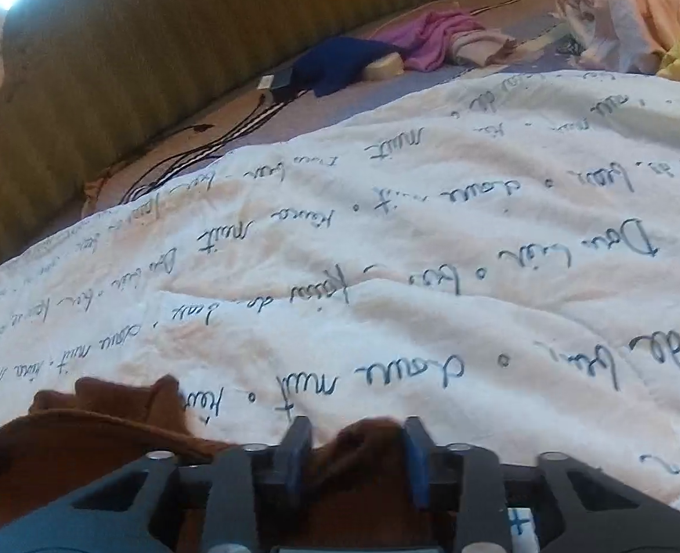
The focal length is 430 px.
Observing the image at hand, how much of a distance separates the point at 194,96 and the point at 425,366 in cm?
101.0

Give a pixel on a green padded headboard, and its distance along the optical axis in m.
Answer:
(160, 51), 0.874 m

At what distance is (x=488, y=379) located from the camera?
0.543 feet

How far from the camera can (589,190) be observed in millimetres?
218

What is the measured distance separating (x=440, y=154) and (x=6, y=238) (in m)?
0.947

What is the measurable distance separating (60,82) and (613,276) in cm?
104.3

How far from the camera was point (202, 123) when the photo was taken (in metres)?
0.894

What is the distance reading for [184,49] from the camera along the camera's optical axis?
90.9 centimetres

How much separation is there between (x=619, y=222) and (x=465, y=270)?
0.297 feet

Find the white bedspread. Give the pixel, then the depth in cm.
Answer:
(480, 284), 20.2 cm

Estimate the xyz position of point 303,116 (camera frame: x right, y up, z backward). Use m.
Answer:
(-0.060, 0.259, -0.665)

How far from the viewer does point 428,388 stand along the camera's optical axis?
17.5 cm

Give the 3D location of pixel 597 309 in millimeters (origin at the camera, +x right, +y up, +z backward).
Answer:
(113, -12, -166)

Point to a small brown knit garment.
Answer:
(91, 446)

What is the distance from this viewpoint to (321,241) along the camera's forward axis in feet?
0.872

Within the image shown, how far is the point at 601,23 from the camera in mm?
452

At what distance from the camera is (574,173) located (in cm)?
23.2

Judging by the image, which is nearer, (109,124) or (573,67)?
(573,67)

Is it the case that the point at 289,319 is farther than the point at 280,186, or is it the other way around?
the point at 280,186

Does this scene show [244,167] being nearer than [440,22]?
Yes
